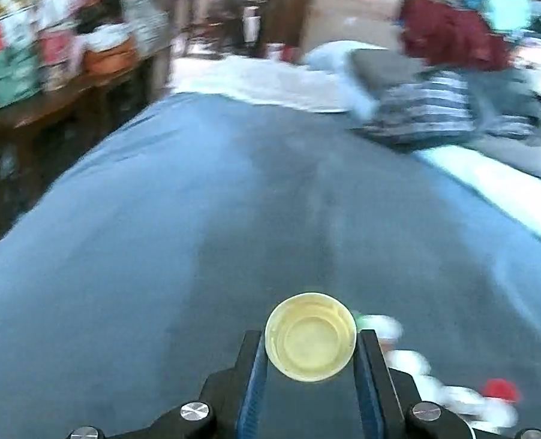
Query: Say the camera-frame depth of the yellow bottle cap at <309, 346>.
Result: 110 millimeters
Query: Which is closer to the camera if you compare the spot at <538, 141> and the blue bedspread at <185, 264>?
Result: The blue bedspread at <185, 264>
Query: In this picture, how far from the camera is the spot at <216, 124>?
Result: 658 millimeters
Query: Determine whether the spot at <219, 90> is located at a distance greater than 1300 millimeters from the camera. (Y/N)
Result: N
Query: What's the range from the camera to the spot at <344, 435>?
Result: 215 millimeters
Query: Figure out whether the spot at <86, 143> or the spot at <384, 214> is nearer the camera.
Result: The spot at <384, 214>
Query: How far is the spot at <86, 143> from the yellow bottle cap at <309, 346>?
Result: 1358 millimeters
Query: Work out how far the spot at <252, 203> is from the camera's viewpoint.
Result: 448 millimeters
